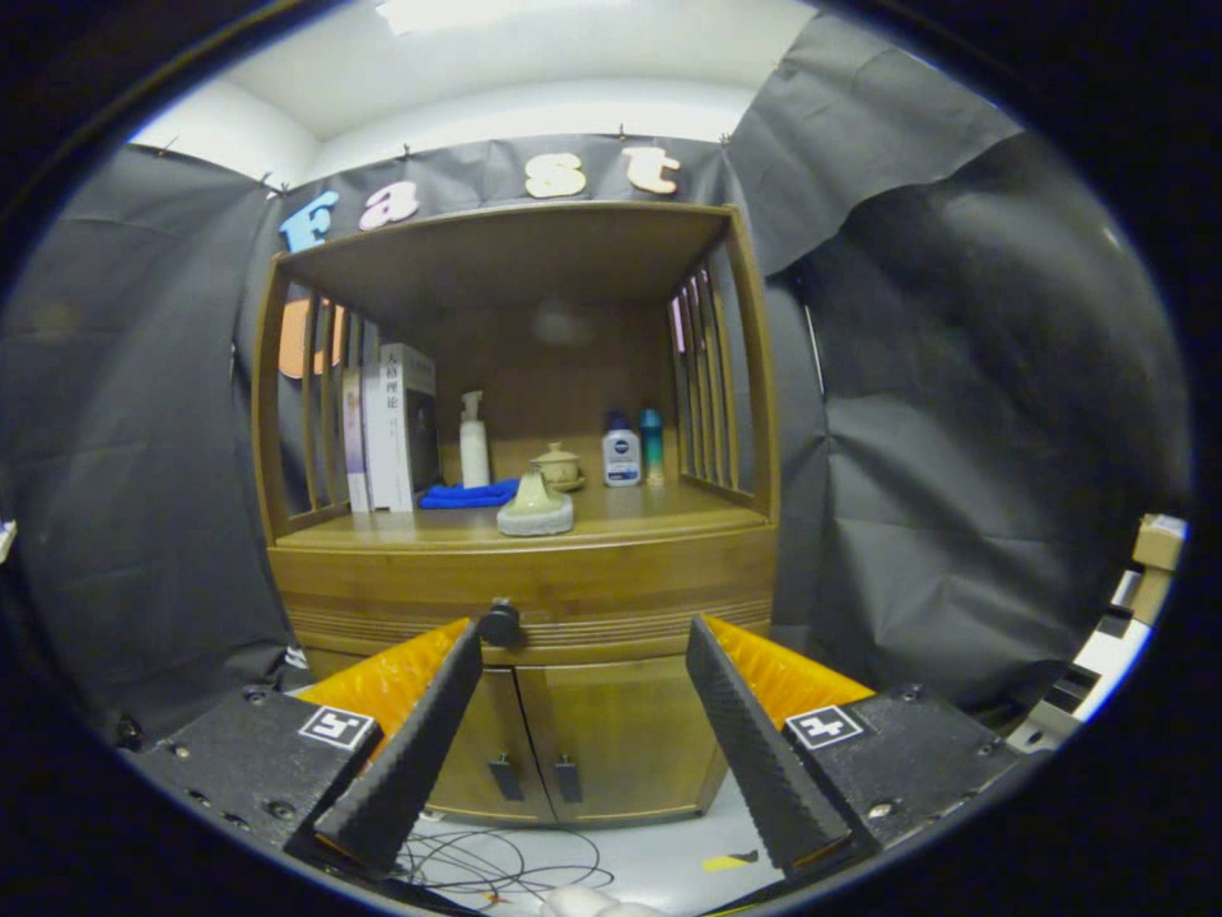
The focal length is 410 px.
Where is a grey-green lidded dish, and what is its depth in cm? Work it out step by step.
Location: (536, 510)
Endpoints: (514, 496), (568, 531)
Size in the image = sqrt((568 - 514)^2 + (531 - 496)^2) = 64 px
True size: about 6.4 cm
Distance = focal length * true size / size in the image = 410 * 6.4 / 64 = 41.0 cm
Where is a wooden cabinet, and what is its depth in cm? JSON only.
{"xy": [522, 599], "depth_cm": 36.5}
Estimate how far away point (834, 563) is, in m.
0.835
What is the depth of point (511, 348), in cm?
69.0
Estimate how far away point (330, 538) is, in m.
0.381
